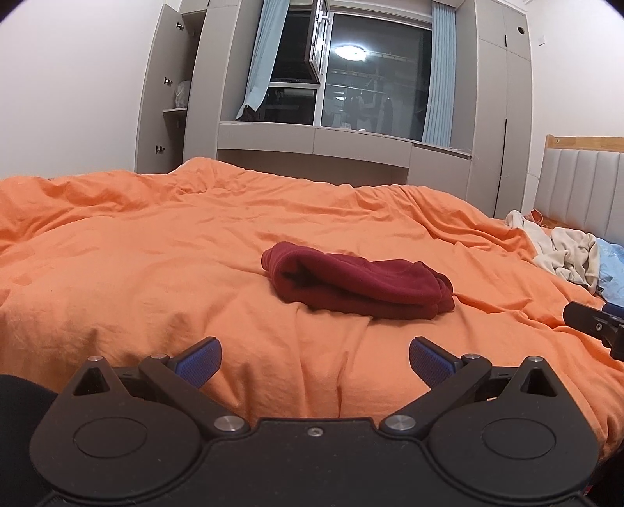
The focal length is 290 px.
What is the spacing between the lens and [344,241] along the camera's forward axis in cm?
74.6

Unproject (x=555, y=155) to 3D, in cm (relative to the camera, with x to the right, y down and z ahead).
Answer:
(140.5, -67.0, 118.9)

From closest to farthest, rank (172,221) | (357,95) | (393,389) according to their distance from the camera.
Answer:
(393,389)
(172,221)
(357,95)

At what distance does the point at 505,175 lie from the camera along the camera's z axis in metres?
1.812

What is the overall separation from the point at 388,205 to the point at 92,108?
1.737 m

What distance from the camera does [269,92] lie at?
8.042ft

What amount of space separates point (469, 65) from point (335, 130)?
131.3 centimetres

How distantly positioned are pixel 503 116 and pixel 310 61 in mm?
1510

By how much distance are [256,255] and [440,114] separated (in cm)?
232.5

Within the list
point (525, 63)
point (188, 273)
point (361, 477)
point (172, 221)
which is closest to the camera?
point (361, 477)

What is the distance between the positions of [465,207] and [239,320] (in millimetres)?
1041

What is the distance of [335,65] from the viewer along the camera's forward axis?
2.385 m

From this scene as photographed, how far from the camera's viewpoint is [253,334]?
215mm

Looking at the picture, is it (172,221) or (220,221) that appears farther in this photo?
(220,221)

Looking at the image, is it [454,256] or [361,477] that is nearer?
[361,477]

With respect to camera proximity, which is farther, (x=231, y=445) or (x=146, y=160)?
(x=146, y=160)

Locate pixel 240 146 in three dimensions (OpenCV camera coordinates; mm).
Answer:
(-535, -857, 1882)

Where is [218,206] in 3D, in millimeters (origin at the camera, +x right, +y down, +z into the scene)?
(-359, -228, 1010)

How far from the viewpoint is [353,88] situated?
8.135 ft

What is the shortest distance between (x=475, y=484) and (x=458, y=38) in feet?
9.872

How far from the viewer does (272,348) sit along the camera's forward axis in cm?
20.5

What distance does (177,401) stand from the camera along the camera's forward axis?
0.067 m

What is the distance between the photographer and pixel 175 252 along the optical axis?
52.0 cm
